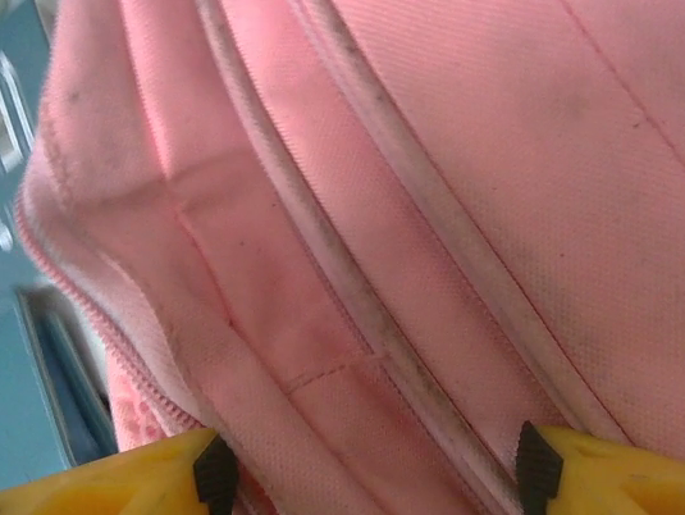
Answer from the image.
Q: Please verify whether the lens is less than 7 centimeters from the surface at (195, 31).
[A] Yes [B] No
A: B
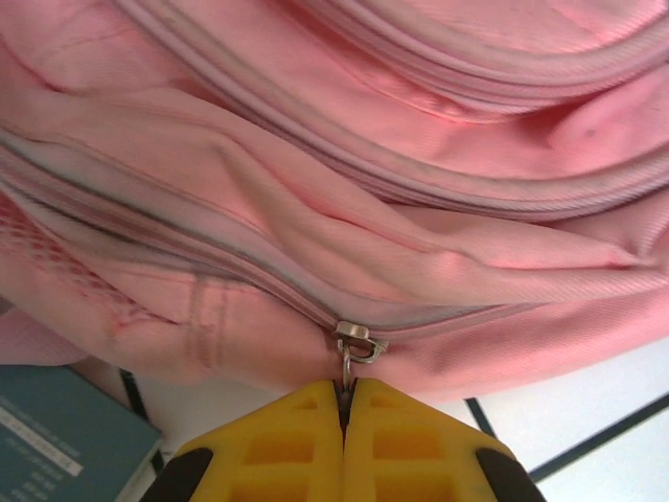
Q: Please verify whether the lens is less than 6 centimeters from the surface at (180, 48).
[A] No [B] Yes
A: A
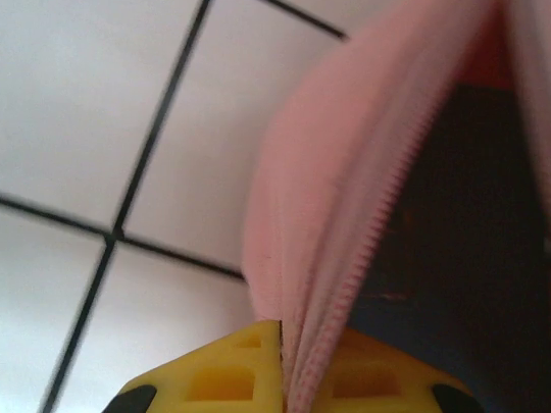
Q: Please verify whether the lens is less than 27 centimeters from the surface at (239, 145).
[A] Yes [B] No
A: A
